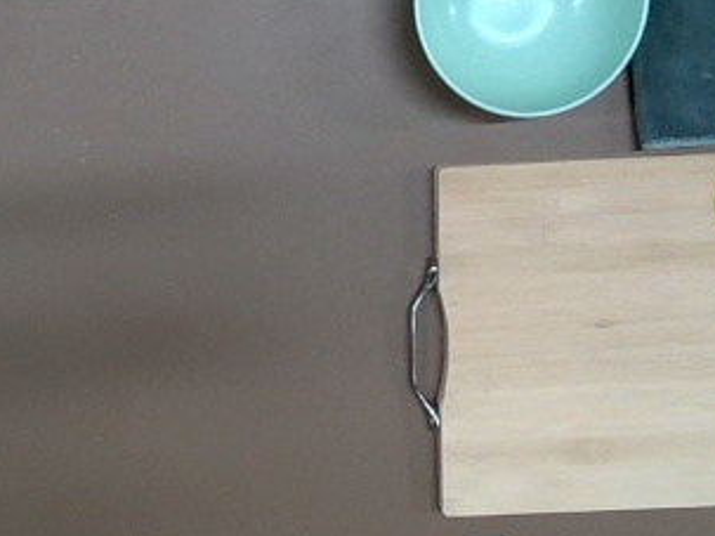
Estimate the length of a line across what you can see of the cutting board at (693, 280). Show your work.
Physical span ~ 23.6 cm
Edge pixels: (689, 157), (701, 507)
Span in the image = sqrt((701 - 689)**2 + (507 - 157)**2) = 350 px
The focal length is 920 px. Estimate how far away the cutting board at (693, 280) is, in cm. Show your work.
Distance = focal length * physical span / span in the image = 920 * 23.6 / 350 = 62.0 cm
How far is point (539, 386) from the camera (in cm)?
59.7
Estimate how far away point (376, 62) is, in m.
0.574
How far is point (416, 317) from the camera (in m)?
0.597
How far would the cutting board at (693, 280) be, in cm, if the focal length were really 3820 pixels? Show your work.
Distance = focal length * physical span / span in the image = 3820 * 23.6 / 350 = 257.6 cm
